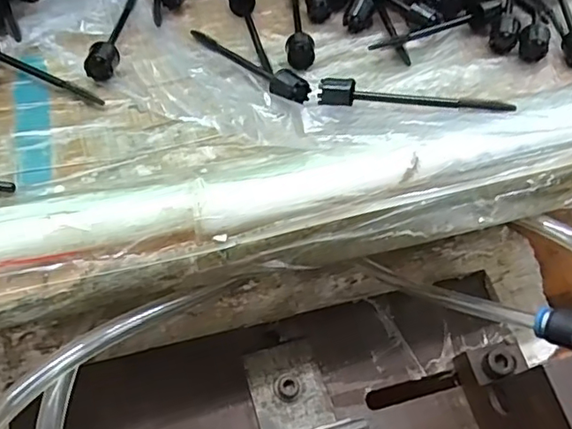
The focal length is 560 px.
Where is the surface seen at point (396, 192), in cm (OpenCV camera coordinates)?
(4.4, -0.9, 22.5)

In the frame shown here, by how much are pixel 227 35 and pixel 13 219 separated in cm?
17.1

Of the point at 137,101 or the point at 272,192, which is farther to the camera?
the point at 137,101

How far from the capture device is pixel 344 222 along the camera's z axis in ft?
0.730

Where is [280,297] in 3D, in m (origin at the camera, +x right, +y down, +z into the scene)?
(-0.003, 0.045, 0.305)

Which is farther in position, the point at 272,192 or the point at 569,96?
the point at 569,96

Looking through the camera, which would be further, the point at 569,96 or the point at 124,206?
the point at 569,96

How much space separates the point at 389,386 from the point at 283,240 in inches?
4.26

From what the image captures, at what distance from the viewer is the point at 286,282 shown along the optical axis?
30.9cm

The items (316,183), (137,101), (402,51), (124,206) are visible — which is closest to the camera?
(124,206)

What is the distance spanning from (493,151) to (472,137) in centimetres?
1.5

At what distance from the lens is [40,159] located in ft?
0.790

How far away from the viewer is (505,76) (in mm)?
297

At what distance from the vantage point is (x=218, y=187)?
20.8cm

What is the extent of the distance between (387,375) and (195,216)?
137mm

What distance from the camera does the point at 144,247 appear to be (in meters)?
0.202

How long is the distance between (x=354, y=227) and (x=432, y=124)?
5.4 centimetres

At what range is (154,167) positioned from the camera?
0.236 meters

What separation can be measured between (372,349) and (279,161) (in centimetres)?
11.4

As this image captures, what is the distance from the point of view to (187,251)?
8.09 inches

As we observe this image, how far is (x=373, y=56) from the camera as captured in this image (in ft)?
1.012

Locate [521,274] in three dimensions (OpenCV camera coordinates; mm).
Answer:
(137, 35, 335)

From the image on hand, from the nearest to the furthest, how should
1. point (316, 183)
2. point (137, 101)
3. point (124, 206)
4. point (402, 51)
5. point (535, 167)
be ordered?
point (124, 206) < point (316, 183) < point (535, 167) < point (137, 101) < point (402, 51)
